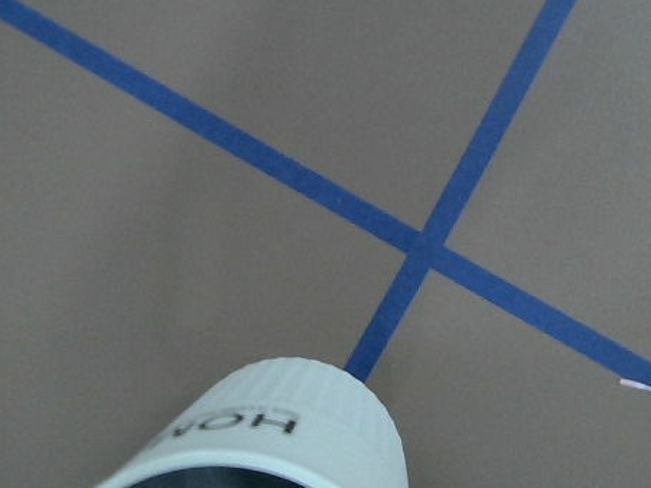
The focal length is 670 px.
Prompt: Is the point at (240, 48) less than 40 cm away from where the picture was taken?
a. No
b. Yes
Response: b. Yes

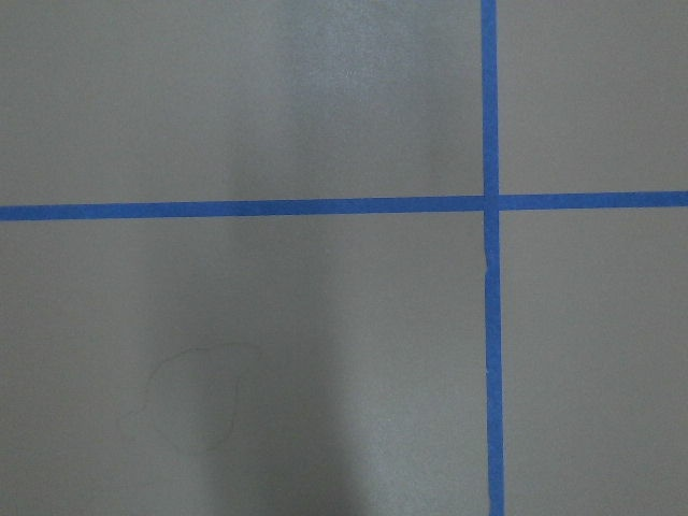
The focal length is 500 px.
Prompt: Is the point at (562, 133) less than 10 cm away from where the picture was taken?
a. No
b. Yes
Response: a. No

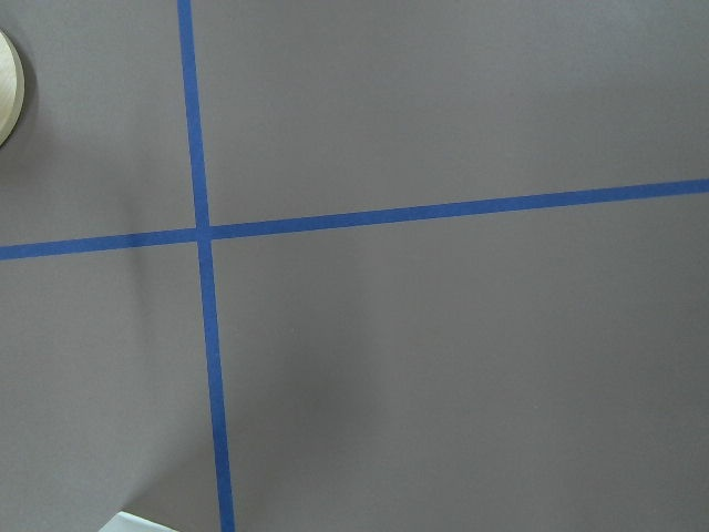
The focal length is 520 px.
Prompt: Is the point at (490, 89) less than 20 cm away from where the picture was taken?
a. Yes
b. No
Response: b. No

